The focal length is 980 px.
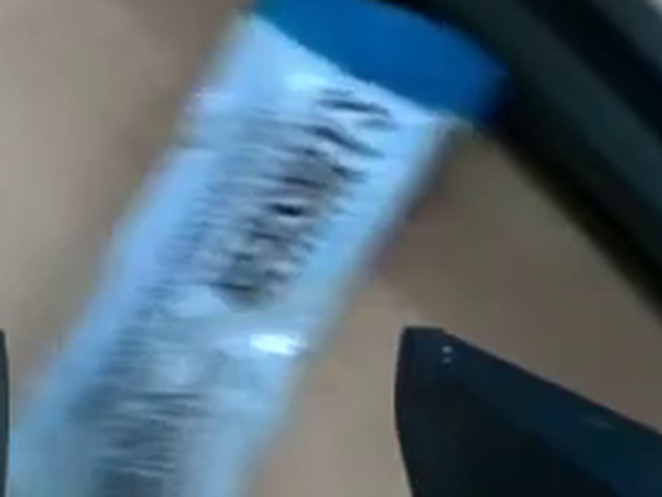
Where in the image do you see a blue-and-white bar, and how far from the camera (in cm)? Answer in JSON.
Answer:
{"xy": [233, 338], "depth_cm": 11.9}

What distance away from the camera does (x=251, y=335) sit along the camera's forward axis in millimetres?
119

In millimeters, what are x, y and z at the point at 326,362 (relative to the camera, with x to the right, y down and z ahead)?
(-1, 15, 136)

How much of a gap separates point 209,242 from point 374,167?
2.3 centimetres

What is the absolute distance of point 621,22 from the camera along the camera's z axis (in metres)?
0.128

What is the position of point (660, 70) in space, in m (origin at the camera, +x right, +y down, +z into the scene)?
(0.039, -0.022, 0.128)

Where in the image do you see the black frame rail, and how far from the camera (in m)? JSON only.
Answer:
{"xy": [558, 143], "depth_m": 0.134}

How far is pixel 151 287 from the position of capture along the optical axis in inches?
4.60

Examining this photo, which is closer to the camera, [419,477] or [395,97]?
[419,477]

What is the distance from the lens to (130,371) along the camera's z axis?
117mm

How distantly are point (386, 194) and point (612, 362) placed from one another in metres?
0.041

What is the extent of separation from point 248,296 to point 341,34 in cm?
3.6

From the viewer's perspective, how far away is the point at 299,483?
0.134m

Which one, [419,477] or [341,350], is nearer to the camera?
[419,477]

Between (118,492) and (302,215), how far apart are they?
1.64 inches

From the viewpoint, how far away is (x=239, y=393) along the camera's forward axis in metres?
0.121

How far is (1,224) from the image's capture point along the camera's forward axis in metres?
0.130

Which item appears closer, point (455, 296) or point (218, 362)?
point (218, 362)

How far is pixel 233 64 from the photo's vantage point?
5.10 inches
